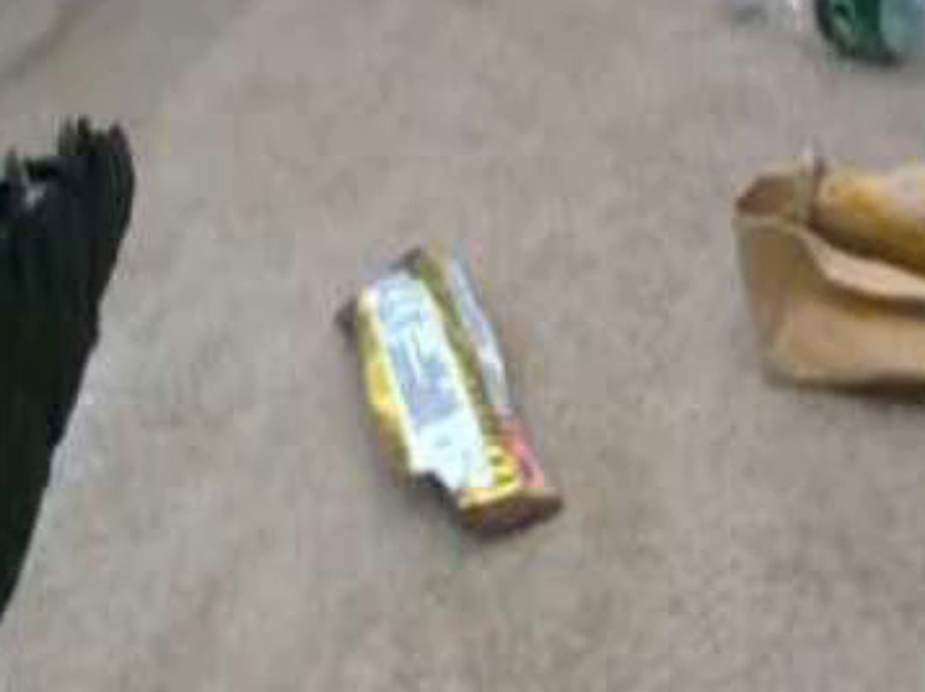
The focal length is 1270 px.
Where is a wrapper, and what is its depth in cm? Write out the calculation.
Position in the image: (449, 390)
Edges: (374, 424), (507, 373)
Span in pixels = √((507 - 374)² + (424 - 373)²) = 142 px
Physical span ≈ 7.2 cm
Depth = focal length × physical span / span in pixels = 1270 × 7.2 / 142 = 64.4 cm
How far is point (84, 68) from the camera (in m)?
1.105
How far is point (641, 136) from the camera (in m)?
0.845
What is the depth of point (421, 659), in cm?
54.8
